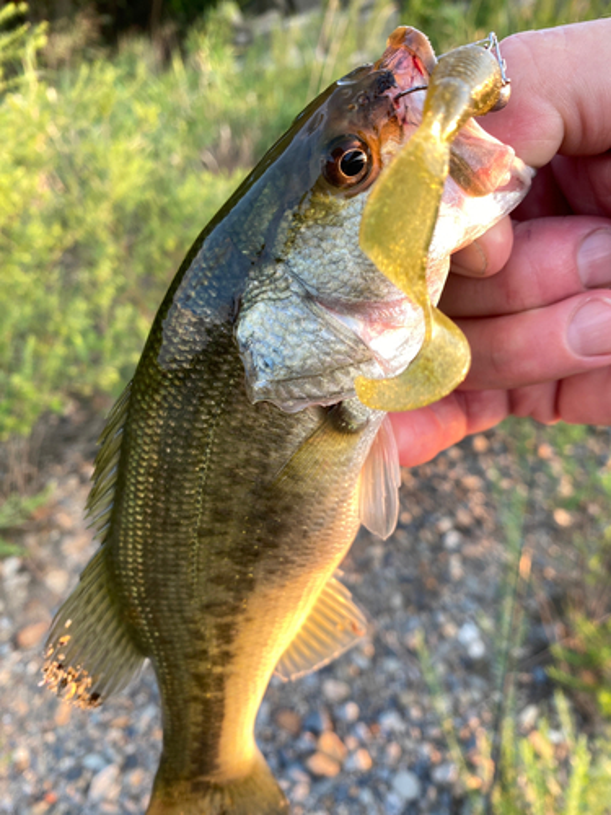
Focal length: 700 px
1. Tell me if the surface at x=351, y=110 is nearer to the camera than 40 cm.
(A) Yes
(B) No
A
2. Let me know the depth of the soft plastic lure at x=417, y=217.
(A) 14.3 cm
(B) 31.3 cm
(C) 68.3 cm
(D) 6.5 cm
A
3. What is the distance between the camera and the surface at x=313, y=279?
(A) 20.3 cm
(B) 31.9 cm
A
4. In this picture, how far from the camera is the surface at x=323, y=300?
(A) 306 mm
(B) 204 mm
B
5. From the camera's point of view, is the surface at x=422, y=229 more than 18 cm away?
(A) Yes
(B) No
B
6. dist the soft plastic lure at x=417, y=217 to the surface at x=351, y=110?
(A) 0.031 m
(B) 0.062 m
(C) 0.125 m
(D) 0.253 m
B
